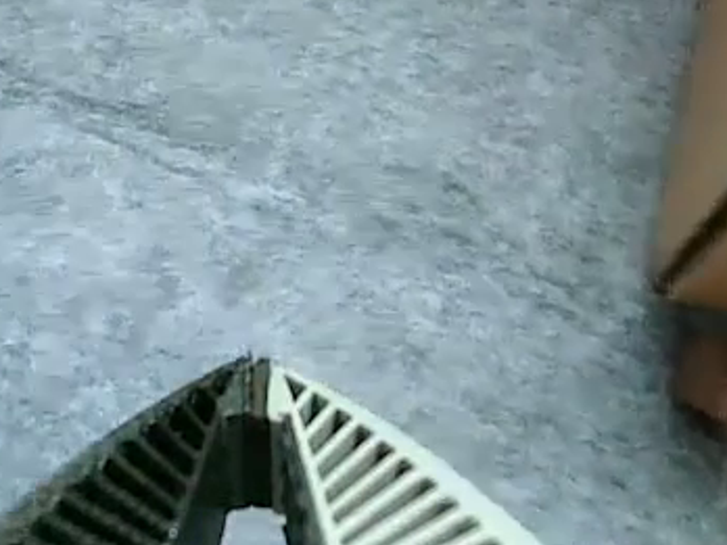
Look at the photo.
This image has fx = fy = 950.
estimated depth of pixel [126, 234] (inches) = 7
pixel [224, 214] depth estimate (inches) = 7
nearest pick (pixel [199, 435], pixel [147, 172]) = pixel [199, 435]
pixel [322, 211] depth (inches) = 7
pixel [395, 249] depth value (inches) = 7
sensor-to-pixel [308, 462] distance (inches) = 4
